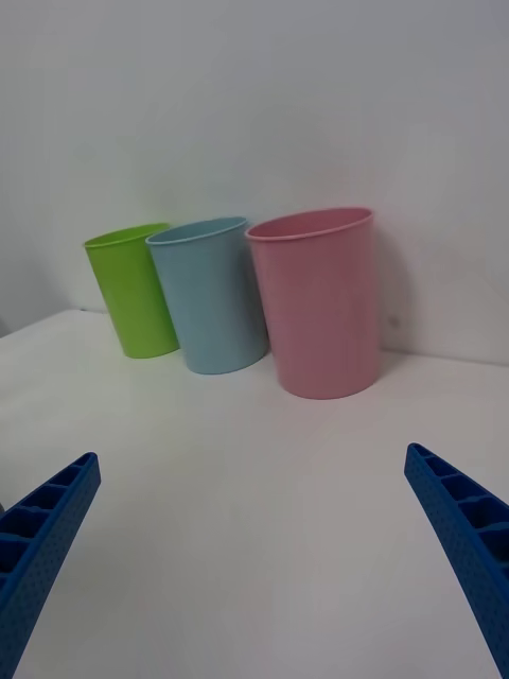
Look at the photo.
Suppose two grippers wait at opposite side edges of the image. Which one, left or right, has the shorter reach to the lime green bin at column 134, row 290?
[A] left
[B] right
=> A
If the hand sits mid-frame, which side of it, right or left, has more room to spare because of the lime green bin at column 134, row 290?
[A] right
[B] left
=> A
